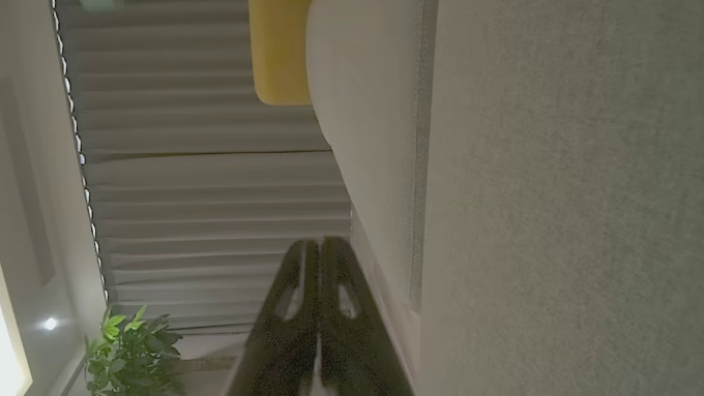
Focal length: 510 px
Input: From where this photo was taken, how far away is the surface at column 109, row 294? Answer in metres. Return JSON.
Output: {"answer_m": 4.087}
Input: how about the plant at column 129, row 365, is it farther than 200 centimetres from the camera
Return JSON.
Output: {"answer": true}
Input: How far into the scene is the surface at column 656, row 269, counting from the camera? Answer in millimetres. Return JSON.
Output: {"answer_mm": 166}
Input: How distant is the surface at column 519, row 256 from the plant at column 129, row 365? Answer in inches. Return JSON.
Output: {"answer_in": 143.7}
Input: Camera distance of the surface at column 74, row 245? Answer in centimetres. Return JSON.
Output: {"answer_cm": 387.3}
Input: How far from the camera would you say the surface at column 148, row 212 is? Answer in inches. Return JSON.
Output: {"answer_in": 154.2}
